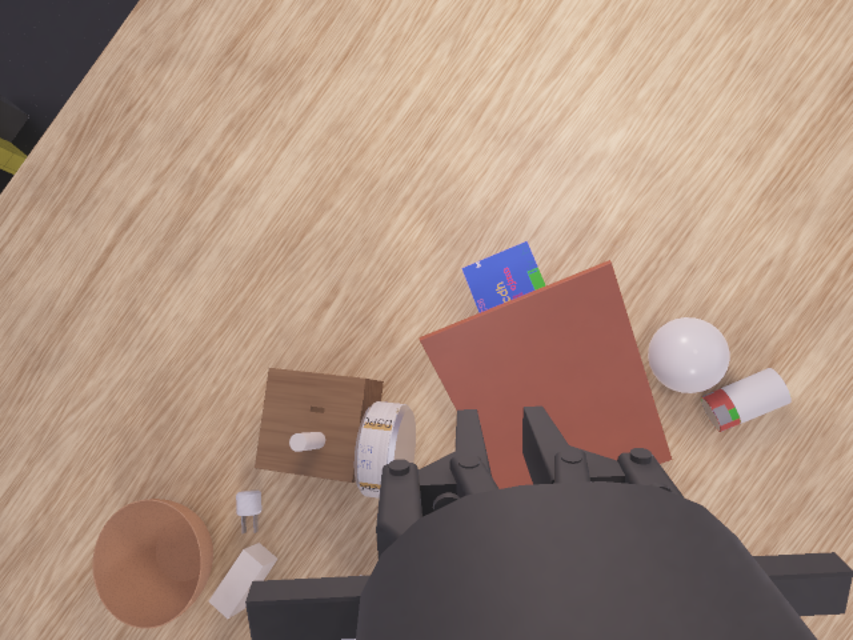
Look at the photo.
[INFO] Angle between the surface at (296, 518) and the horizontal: 0°
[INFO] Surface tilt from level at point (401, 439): 89°
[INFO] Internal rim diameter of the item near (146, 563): 11 centimetres
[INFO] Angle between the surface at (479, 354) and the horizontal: 42°
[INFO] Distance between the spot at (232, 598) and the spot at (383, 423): 23 centimetres
